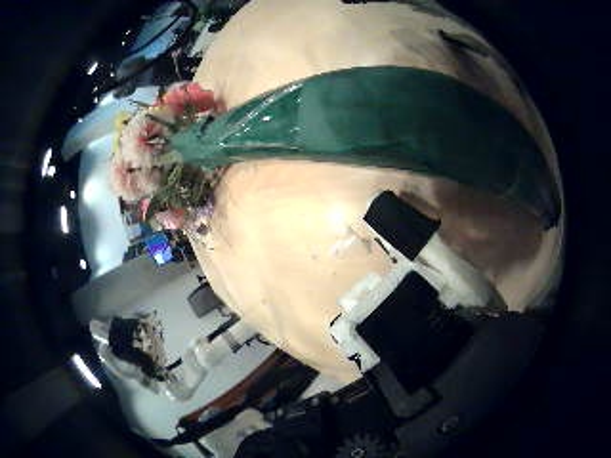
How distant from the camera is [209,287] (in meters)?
2.026

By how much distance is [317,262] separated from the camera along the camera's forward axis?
0.416 ft

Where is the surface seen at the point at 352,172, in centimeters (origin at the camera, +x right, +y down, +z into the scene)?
(3.1, -3.3, 8.3)

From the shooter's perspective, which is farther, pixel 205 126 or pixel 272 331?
pixel 272 331

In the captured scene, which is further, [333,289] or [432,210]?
[333,289]

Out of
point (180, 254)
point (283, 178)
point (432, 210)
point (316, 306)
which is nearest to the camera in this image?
point (432, 210)

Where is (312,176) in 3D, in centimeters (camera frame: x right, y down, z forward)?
(0.8, -3.6, 10.1)

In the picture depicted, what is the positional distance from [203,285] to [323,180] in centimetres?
273.0

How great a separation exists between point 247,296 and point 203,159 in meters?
0.313

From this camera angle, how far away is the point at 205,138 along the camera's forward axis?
2.90 inches

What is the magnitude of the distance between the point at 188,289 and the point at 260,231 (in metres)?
2.948

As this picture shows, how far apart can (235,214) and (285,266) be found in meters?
0.103

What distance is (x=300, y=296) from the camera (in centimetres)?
16.4

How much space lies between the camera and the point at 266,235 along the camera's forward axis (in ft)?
0.533

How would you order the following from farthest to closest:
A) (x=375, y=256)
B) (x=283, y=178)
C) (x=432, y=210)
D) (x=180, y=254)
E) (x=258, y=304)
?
(x=180, y=254) → (x=258, y=304) → (x=283, y=178) → (x=375, y=256) → (x=432, y=210)

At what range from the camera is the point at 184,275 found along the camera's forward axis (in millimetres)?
2182

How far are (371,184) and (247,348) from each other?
233.1cm

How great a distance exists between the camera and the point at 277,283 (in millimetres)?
186

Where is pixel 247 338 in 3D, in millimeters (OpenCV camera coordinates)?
(-242, 507, 516)

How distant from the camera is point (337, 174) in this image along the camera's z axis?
0.089 m

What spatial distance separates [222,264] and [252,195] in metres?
0.278

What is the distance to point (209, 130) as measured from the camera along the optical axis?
0.072 meters

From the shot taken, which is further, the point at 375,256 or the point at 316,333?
the point at 316,333
